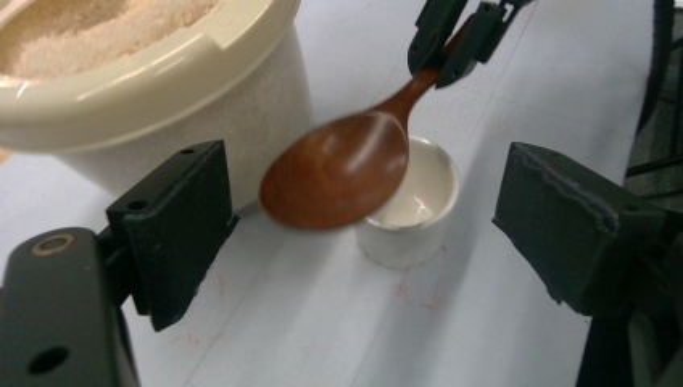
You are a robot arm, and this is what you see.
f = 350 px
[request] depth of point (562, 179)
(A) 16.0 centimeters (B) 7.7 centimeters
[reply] B
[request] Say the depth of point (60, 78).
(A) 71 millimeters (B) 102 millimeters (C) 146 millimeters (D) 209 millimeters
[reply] C
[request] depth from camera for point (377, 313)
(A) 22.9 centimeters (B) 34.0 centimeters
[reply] A
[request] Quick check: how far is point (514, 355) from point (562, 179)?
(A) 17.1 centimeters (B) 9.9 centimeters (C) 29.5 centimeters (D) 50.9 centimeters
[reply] A
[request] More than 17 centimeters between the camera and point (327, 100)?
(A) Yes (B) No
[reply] A
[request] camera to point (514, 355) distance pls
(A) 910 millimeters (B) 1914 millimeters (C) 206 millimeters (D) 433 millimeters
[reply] C
